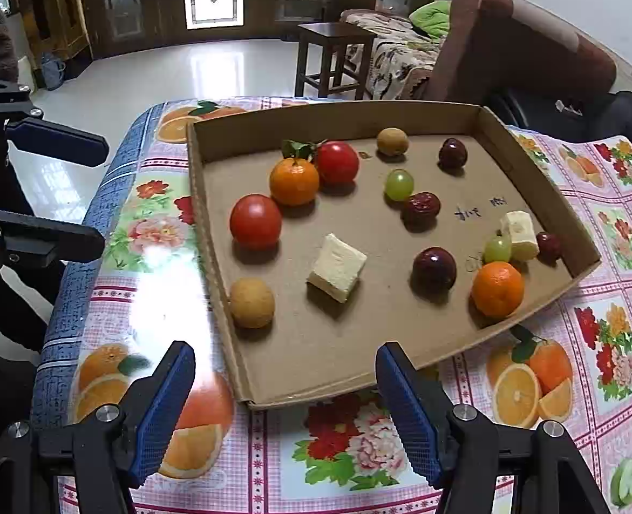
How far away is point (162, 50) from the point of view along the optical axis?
2.340 m

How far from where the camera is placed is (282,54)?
2.345m

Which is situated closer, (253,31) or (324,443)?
(324,443)

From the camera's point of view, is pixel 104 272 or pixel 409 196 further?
pixel 409 196

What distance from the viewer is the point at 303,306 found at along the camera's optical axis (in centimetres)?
19.2

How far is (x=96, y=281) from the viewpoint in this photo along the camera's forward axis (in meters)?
0.179

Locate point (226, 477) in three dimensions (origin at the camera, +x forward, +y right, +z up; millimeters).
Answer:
(135, -42, -110)

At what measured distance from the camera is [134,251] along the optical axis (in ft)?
0.638

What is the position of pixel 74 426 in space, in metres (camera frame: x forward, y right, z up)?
(0.060, -0.060, -0.044)

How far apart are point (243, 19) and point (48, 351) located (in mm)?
3157

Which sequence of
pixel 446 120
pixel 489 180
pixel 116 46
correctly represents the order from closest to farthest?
pixel 489 180, pixel 446 120, pixel 116 46

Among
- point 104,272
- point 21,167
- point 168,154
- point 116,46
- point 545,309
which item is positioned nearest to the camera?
point 104,272

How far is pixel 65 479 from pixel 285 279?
178 millimetres

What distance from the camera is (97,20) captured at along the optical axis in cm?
193.6

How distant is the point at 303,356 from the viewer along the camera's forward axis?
6.91 inches

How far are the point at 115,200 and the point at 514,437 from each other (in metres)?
0.272

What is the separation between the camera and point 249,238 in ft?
0.632

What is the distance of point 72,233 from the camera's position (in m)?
0.101

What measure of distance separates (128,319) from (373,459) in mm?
158

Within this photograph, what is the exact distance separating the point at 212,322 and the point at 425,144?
9.97 inches

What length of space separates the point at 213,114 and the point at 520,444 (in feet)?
1.099

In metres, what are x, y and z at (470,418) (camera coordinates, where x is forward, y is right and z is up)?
(0.074, 0.042, -0.042)

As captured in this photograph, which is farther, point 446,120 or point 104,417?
point 446,120
